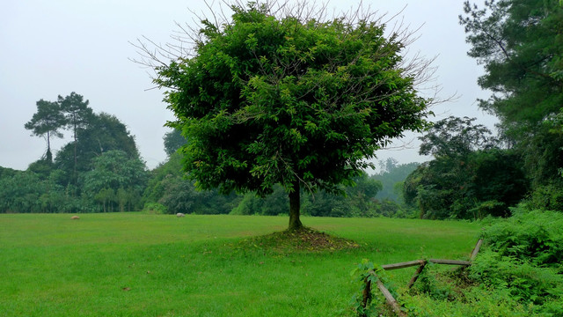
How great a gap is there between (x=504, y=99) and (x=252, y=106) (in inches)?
825

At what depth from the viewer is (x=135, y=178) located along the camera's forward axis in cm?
5659

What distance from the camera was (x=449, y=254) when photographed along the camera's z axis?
10.6m

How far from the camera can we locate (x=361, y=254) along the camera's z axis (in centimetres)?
1060

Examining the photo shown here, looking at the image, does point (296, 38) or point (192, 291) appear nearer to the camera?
point (192, 291)

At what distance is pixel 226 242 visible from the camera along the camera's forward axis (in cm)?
1338

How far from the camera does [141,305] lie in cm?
627

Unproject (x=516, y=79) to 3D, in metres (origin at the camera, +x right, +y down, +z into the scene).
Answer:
(14.52, -4.86, 24.19)

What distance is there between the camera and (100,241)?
14977mm

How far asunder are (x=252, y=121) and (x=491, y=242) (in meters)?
6.33

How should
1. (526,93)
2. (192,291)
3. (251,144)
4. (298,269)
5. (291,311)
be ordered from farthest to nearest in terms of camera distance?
1. (526,93)
2. (251,144)
3. (298,269)
4. (192,291)
5. (291,311)

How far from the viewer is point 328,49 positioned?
1076 cm

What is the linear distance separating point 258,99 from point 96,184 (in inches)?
1906

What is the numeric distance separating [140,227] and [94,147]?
43.7 m

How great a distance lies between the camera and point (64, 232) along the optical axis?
18.7 meters

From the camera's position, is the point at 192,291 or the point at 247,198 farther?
the point at 247,198

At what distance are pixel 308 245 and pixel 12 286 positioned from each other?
7.23 m

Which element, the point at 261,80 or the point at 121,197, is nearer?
the point at 261,80

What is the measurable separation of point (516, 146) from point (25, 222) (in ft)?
116

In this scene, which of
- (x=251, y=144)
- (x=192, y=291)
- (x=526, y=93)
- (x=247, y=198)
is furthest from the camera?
(x=247, y=198)

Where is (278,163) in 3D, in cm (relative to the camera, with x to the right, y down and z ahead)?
(-8, 13, 1055)

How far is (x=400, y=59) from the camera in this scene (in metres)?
12.4

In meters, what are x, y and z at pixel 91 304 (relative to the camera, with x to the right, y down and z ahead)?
(-3.13, 2.41, 6.48)
